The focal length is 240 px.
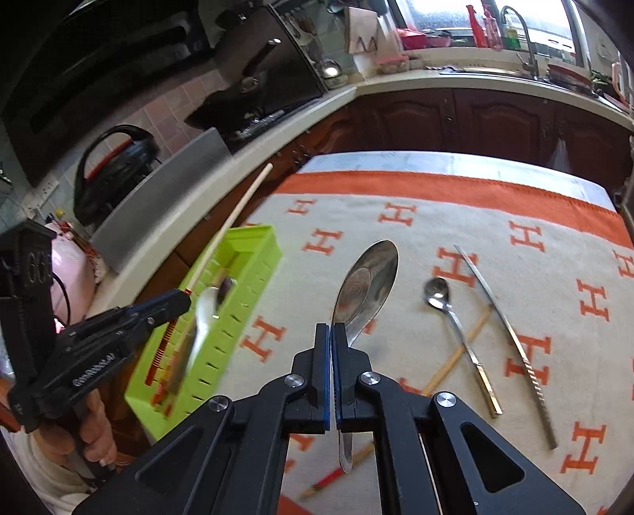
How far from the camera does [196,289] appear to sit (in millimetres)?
323

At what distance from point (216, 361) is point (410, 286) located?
22.1 cm

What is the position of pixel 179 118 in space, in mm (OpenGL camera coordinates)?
(-605, 629, -712)

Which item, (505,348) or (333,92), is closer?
(505,348)

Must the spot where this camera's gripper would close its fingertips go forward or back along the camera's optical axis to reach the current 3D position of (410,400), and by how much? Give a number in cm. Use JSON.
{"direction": "back", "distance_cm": 5.7}

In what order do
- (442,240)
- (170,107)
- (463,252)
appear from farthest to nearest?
(170,107), (442,240), (463,252)

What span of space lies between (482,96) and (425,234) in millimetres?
678

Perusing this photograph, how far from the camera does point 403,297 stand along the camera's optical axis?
0.231 meters

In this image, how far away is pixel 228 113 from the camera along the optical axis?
572mm

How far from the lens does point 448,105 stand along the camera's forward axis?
0.598 m

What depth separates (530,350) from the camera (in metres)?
0.146

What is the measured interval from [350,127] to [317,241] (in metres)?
0.642

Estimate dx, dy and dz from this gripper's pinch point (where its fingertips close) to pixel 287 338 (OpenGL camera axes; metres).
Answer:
(-0.043, -0.033, -0.117)

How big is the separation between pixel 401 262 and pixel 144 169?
58.7cm

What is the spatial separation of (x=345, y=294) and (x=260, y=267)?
197 mm

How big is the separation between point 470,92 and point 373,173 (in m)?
0.558

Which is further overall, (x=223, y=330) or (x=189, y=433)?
(x=223, y=330)

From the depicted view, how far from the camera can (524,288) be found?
182 mm

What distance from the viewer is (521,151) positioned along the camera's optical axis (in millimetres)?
556

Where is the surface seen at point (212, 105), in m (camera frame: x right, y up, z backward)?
(-0.327, 0.473, -0.514)

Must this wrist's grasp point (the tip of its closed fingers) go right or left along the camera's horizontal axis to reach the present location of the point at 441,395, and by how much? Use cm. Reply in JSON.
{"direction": "right", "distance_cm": 3.7}

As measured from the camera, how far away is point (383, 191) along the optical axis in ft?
1.169

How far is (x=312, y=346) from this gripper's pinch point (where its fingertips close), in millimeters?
110

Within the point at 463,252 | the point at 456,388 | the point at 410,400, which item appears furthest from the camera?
the point at 463,252

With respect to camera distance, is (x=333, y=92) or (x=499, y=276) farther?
(x=333, y=92)

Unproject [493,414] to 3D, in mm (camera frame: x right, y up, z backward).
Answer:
(127, -109, -130)

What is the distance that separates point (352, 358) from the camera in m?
0.096
